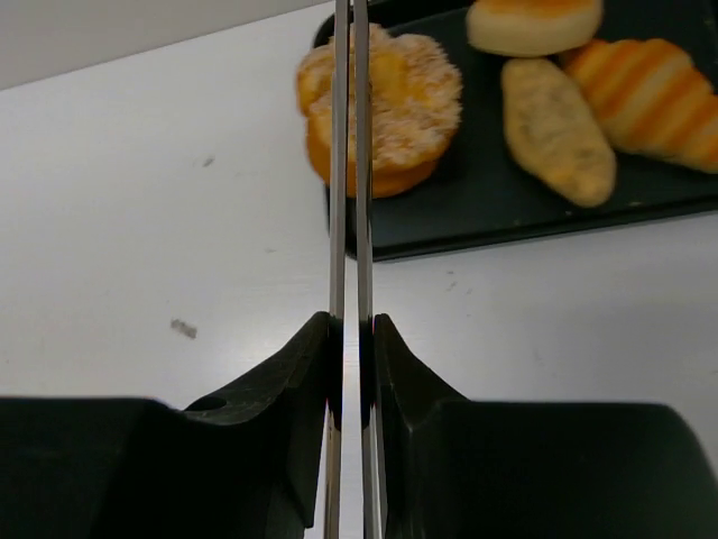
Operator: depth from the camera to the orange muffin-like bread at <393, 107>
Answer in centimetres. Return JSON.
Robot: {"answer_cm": 30.7}
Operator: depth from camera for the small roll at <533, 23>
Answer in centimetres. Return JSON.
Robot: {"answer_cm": 32.7}
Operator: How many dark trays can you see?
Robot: Just one
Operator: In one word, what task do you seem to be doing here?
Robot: Grasping
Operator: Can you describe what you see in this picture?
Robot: A gripper with two long thin metal prongs is held over a white surface, with a dark tray of bread-like items at the top.
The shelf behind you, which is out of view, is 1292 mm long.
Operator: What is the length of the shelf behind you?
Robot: The shelf behind me is 1292 mm long.
